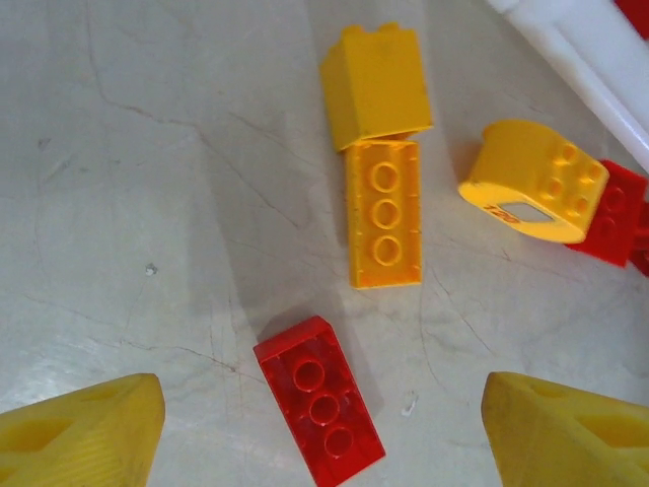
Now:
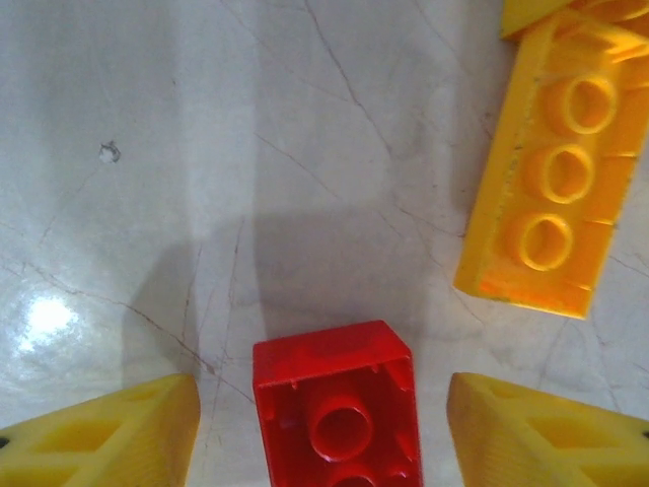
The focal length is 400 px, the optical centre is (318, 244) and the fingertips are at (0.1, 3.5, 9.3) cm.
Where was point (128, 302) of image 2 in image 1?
[180, 345]
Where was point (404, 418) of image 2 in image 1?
[338, 359]
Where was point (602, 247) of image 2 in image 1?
[417, 244]
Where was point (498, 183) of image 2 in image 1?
[353, 228]
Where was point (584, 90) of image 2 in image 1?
[383, 170]
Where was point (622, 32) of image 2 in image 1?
[390, 141]
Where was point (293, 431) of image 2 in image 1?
[285, 383]
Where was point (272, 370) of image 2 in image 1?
[265, 353]
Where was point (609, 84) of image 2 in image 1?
[393, 165]
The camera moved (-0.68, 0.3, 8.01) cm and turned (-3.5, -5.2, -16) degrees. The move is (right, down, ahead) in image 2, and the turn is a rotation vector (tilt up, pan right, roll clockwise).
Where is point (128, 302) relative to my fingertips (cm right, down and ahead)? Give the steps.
Same point in image 1: (180, 345)
Lens distortion: small
With the camera's turn undone = (180, 345) rotated by (3.5, 5.2, 16) degrees = (202, 282)
Parallax in x = 202 - 128 = 74 px
Pixels from centre = 202 - 318 = -116 px
Depth = (focal length * move right - pixels from centre * move ahead) / parallax = (400 * (-0.68) - (-116) * 8.01) / 74 = (-272 - (-929.16)) / 74 = 657.16 / 74 = 8.9 cm
Right of the camera = (x - centre x) * depth / focal length = (128 - 318) * 8.9 / 400 = -4.2 cm
Down from the camera = (y - centre y) * depth / focal length = (302 - 244) * 8.9 / 400 = 1.3 cm
Offset = (right, down, depth) - fingertips = (-4.2, 1.3, 8.9) - (0.1, 3.5, 9.3) = (-4.3, -2.2, -0.4) cm
Between the fingers? no
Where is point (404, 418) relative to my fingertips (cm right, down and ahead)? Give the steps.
Same point in image 1: (338, 359)
Lens distortion: small
With the camera's turn undone = (338, 359) rotated by (3.5, 5.2, 16) degrees = (345, 340)
Parallax in y = 340 - 418 = -78 px
Pixels from centre = 340 - 244 = 96 px
Depth = (focal length * move down - pixels from centre * move ahead) / parallax = (400 * 0.3 - 96 * 8.01) / (-78) = (120 - 768.96) / (-78) = -648.96 / (-78) = 8.3 cm
Right of the camera = (x - centre x) * depth / focal length = (404 - 318) * 8.3 / 400 = 1.8 cm
Down from the camera = (y - centre y) * depth / focal length = (418 - 244) * 8.3 / 400 = 3.6 cm
Offset = (right, down, depth) - fingertips = (1.8, 3.6, 8.3) - (0.1, 3.5, 9.3) = (1.7, 0.1, -1.0) cm
Between the fingers? yes
